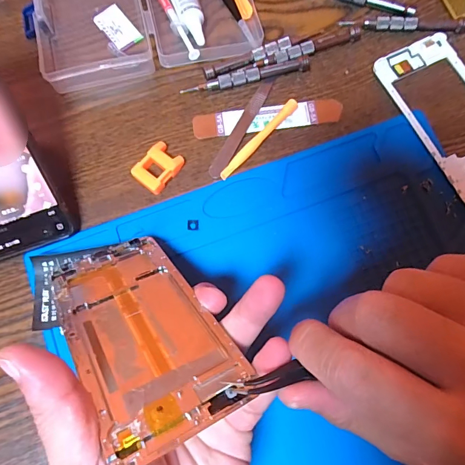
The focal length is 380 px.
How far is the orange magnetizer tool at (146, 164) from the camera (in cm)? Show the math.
Edge pixels: (181, 156), (149, 191)
True size across the line of sight ≈ 3.6 cm
Size in the image = √((181 - 149)² + (191 - 156)²) = 47 px
Depth = focal length · true size / size in the image = 380 · 3.6 / 47 = 29.1 cm
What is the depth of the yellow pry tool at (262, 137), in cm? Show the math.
Edge pixels: (296, 101), (221, 178)
True size across the line of sight ≈ 8.3 cm
Size in the image = √((296 - 221)² + (178 - 101)²) = 107 px
Depth = focal length · true size / size in the image = 380 · 8.3 / 107 = 29.5 cm
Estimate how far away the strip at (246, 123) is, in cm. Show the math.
Edge pixels: (273, 78), (212, 179)
True size across the line of sight ≈ 9.2 cm
Size in the image = √((273 - 212)² + (179 - 78)²) = 118 px
Depth = focal length · true size / size in the image = 380 · 9.2 / 118 = 29.6 cm
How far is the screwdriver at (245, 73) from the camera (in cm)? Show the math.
Edge pixels: (179, 91), (309, 61)
True size across the line of sight ≈ 10.7 cm
Size in the image = √((309 - 179)² + (91 - 61)²) = 133 px
Depth = focal length · true size / size in the image = 380 · 10.7 / 133 = 30.6 cm
